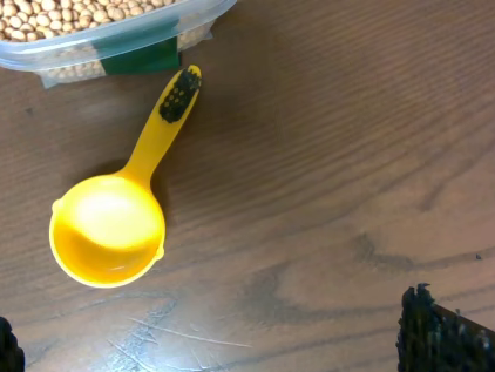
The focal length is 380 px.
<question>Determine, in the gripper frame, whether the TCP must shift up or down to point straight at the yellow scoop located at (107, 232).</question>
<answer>It's down.</answer>
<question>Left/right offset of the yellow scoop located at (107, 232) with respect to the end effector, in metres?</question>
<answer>Should be 0.054 metres to the left.</answer>
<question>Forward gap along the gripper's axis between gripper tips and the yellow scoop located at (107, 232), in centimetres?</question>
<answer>Roughly 12.9 centimetres ahead of the tips.</answer>
